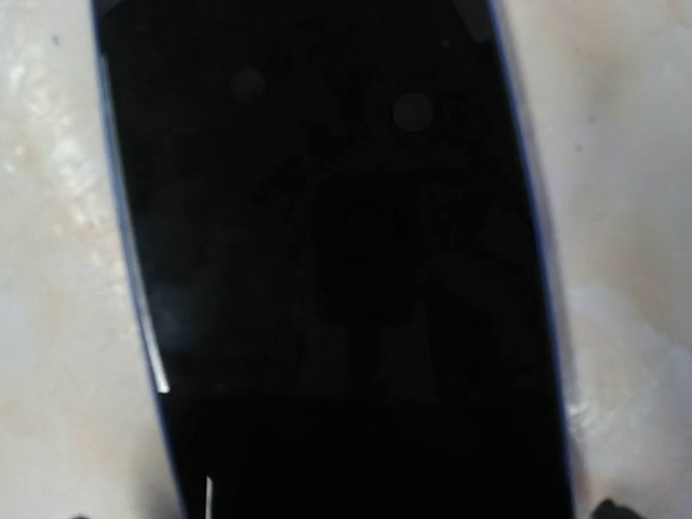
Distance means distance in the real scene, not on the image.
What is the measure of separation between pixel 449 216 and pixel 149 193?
54mm

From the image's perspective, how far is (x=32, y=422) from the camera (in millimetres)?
105

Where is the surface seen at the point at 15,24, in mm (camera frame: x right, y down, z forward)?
(-67, -48, 98)

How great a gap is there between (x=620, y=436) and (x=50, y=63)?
5.31 inches

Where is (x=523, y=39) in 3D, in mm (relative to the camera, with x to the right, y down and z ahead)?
(34, -40, 94)

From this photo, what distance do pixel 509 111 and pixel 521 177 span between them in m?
0.012

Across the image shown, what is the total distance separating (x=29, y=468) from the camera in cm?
10.6

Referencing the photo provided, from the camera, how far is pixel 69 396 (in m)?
0.104

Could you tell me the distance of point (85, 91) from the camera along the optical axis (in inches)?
3.88

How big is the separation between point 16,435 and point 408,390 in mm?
83

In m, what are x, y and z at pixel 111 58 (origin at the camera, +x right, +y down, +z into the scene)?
(-0.044, -0.038, 0.097)

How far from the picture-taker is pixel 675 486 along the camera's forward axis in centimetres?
9.9

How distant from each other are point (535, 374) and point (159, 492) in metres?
0.077

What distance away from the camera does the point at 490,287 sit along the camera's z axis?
9.3cm

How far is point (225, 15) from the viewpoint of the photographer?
0.095 m

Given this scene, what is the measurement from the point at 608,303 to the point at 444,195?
38 millimetres

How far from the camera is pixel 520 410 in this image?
3.69 inches

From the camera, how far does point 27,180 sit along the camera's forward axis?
0.100m
